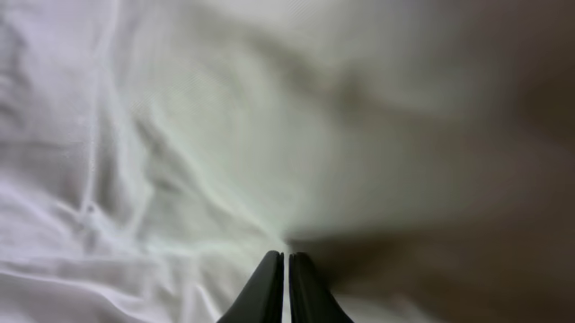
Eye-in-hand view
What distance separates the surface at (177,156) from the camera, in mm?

119 mm

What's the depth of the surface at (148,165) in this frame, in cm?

12.5 cm

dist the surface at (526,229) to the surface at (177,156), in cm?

11.8 cm

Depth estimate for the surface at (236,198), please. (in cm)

11.1 cm

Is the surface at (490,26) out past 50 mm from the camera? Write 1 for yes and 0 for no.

1

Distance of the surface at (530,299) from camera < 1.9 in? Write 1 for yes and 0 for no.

0

